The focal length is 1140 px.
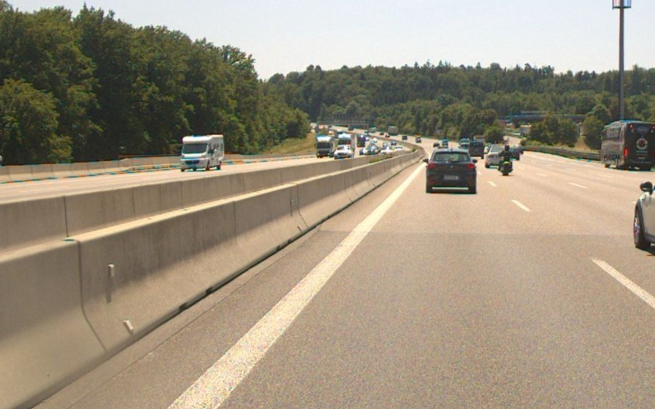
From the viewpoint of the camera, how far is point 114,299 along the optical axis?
29.4ft

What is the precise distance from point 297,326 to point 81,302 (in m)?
2.31

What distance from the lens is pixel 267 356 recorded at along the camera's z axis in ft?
28.5

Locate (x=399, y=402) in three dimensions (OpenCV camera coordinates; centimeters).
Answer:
(45, 115, 702)

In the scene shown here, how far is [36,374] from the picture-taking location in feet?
23.1

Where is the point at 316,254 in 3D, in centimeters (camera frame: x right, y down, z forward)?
(-15, 68, 1663)

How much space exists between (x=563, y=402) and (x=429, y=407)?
33.3 inches

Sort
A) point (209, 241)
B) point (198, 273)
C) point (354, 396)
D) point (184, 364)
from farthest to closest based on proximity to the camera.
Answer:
point (209, 241) → point (198, 273) → point (184, 364) → point (354, 396)

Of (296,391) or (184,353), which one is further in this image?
(184,353)

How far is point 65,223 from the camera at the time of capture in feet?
45.6

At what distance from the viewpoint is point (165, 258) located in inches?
418

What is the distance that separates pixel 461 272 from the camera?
561 inches

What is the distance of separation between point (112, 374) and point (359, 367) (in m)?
1.68

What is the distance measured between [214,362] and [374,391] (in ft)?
4.92

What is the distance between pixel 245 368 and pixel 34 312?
1.53 metres

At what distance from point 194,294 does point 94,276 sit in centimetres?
264

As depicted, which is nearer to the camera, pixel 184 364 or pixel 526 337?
pixel 184 364

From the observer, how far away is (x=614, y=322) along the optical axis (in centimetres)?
998

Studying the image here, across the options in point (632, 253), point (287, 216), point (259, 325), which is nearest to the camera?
point (259, 325)

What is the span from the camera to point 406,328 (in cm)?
984

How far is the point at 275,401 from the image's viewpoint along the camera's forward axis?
7124 mm

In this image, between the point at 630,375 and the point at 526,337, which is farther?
the point at 526,337

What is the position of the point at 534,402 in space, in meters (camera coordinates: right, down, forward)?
(1.27, 1.16, 6.94)
